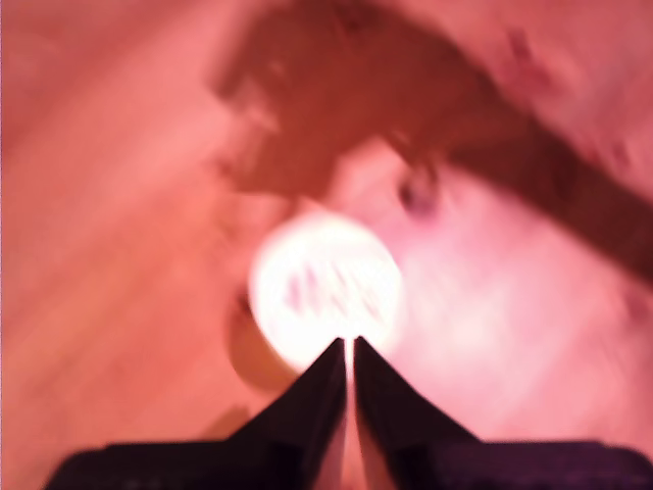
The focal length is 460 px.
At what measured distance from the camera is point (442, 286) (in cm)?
30.2

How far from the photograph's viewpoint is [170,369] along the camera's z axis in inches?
11.05

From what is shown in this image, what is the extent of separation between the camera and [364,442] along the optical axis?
0.108 m

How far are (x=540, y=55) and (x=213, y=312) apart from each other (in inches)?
11.78

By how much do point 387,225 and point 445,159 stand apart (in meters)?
0.064

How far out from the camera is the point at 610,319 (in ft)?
0.990

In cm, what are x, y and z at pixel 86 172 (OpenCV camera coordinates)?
(-16.6, -5.4, 30.7)

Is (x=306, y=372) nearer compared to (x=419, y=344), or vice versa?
(x=306, y=372)

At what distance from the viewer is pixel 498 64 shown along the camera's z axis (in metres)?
0.342

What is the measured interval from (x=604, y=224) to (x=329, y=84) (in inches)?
8.45

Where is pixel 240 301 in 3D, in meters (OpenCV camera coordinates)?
(-0.062, 0.030, 0.293)

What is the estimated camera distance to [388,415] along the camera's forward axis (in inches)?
3.44

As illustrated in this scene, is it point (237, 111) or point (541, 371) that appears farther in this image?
point (237, 111)

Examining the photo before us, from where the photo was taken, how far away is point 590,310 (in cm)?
30.3

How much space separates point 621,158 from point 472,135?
0.107m

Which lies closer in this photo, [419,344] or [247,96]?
[419,344]

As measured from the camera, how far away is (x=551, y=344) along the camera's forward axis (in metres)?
0.296
